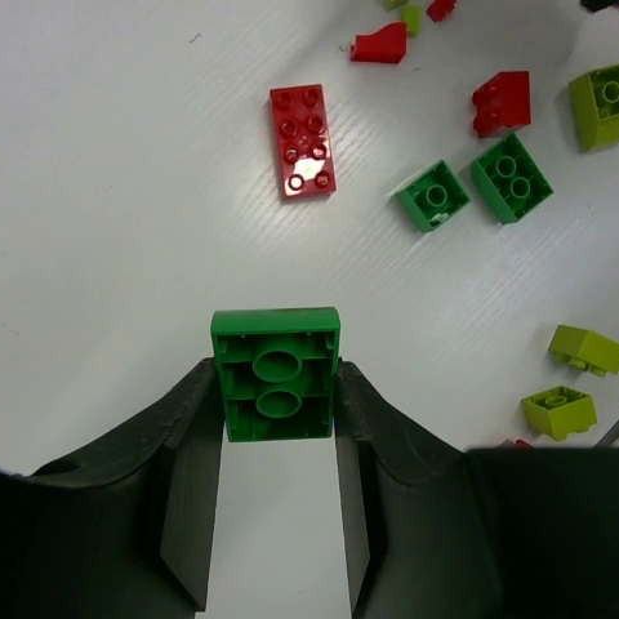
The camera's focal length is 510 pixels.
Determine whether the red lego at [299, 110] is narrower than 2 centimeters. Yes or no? no
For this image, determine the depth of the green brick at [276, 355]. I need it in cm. 13.9 centimeters
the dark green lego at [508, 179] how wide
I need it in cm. 3.7 centimeters
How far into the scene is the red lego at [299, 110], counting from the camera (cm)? 29.8 centimeters
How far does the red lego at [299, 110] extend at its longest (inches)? 2.5 inches
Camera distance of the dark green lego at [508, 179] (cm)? 31.8 centimeters
